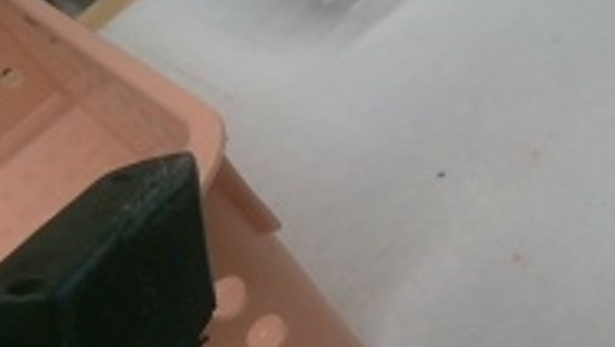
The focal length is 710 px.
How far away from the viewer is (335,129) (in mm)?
261

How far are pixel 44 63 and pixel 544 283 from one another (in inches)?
10.77

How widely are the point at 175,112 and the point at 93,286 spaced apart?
0.229ft

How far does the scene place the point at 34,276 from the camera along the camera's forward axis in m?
0.077

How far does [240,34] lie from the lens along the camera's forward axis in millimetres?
348

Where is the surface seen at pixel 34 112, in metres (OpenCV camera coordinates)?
(-0.128, -0.028, 0.374)

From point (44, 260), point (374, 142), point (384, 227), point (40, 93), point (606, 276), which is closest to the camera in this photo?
point (44, 260)

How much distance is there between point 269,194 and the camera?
0.834 feet

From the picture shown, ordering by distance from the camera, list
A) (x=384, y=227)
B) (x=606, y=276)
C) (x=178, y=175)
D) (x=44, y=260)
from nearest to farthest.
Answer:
(x=44, y=260), (x=178, y=175), (x=606, y=276), (x=384, y=227)

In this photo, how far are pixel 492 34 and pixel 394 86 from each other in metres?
0.040

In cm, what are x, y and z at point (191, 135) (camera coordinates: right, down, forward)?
(-1.9, -0.6, 12.5)

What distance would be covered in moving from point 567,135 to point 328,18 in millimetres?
144

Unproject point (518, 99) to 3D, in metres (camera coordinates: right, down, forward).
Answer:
(0.068, -0.024, 0.224)

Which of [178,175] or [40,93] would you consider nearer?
[178,175]

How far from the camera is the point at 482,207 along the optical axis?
0.660 feet

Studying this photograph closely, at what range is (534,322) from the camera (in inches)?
6.58

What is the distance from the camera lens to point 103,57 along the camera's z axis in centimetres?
17.8

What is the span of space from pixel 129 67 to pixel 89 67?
42mm

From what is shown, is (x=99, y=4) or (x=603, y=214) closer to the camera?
(x=603, y=214)

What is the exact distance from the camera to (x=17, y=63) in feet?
1.206

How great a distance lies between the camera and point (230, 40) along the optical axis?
0.347 m

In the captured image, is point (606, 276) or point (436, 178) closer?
point (606, 276)

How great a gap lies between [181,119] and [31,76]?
0.257m
